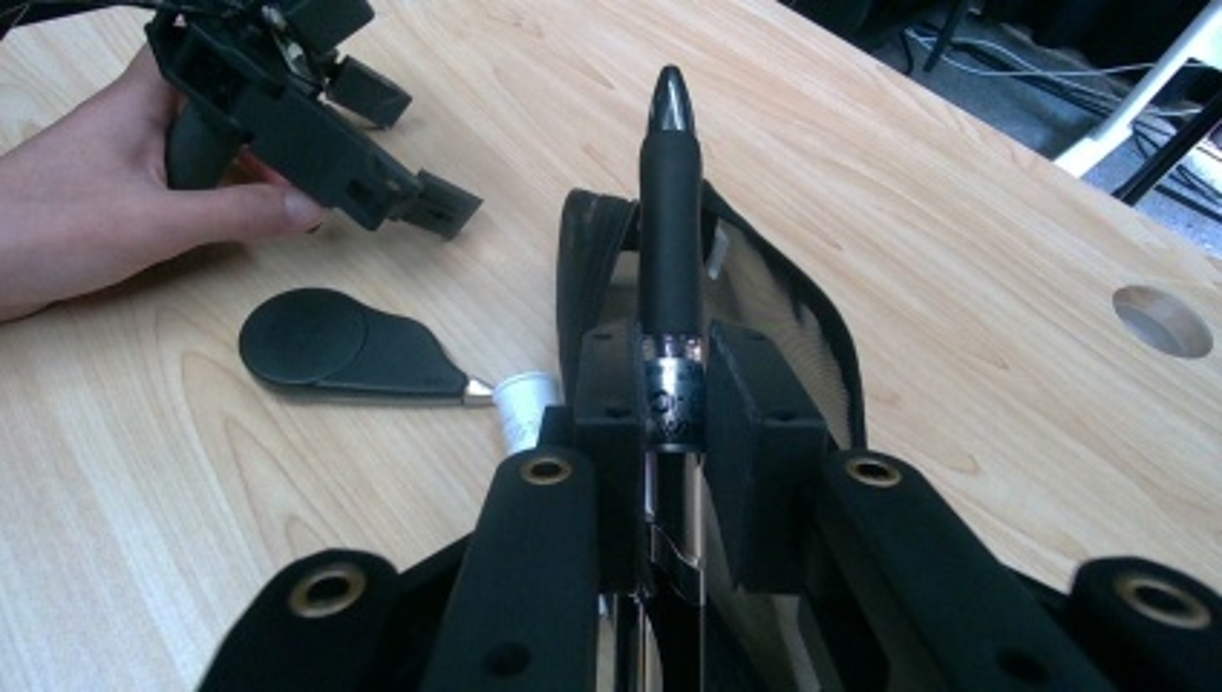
Assuming grippers parked at each side edge of the image and the closer one picks things up, will the left gripper pick up the black teardrop-shaped fob? -> yes
Seen from the reverse side of a transparent slide of this photo, which side of the black teardrop-shaped fob is the black pouch on: left or right? -> left
Turn the image a quarter turn anticlockwise: which of the black pouch or the black teardrop-shaped fob is then nearer the right-hand edge? -> the black teardrop-shaped fob
